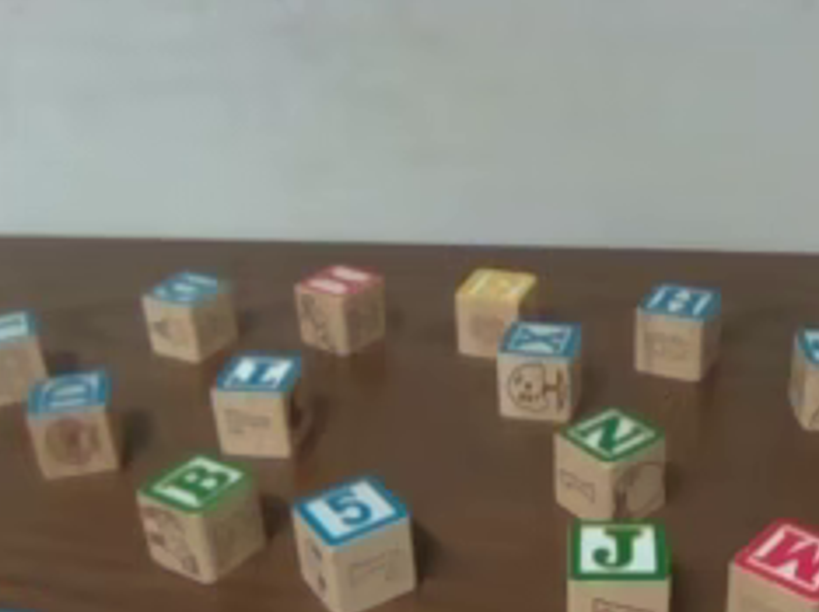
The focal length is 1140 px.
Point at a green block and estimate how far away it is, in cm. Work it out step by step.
Pixel: (617, 554)
Opposite edges: (572, 550), (666, 550)
Span in pixels = 666 − 572 = 94 px
Physical span ≈ 2.9 cm
Depth = focal length × physical span / span in pixels = 1140 × 2.9 / 94 = 35.2 cm
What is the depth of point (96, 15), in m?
0.596
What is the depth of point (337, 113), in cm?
60.1
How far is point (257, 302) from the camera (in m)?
0.580
